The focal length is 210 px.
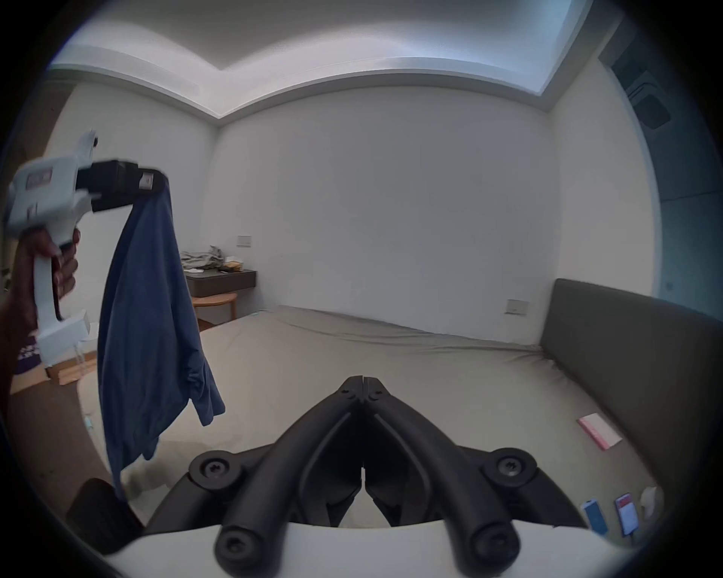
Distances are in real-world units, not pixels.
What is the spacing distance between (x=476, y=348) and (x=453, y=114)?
5.321 feet

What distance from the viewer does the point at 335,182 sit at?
141.9 cm

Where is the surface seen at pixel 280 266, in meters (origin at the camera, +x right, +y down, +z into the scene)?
(-0.640, -0.183, 1.624)

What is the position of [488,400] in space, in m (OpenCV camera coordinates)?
(0.486, 0.423, 0.651)

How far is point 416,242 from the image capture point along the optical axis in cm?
133.6

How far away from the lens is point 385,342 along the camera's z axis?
3.784 feet

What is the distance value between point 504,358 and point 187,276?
6.835 ft

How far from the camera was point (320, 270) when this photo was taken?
5.043 feet

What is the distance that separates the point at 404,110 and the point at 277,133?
43.32 inches

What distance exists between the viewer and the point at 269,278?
1.665 meters

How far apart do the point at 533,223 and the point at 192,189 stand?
302.6 centimetres

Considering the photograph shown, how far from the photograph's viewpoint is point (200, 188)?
1.717 meters

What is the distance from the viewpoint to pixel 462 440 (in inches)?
18.68

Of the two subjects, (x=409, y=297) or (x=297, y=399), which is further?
(x=409, y=297)

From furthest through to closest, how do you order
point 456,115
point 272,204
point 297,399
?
1. point 272,204
2. point 456,115
3. point 297,399

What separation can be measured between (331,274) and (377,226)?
1.547 ft

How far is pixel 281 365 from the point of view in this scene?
80.0 cm

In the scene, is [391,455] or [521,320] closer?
[391,455]

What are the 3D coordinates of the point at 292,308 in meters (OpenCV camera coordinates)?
(-0.524, 0.145, 1.575)

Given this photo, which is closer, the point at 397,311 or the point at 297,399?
the point at 297,399

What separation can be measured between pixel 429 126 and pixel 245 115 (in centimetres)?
185.0

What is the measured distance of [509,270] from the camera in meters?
1.191

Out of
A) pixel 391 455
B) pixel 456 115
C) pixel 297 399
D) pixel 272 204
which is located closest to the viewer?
pixel 391 455
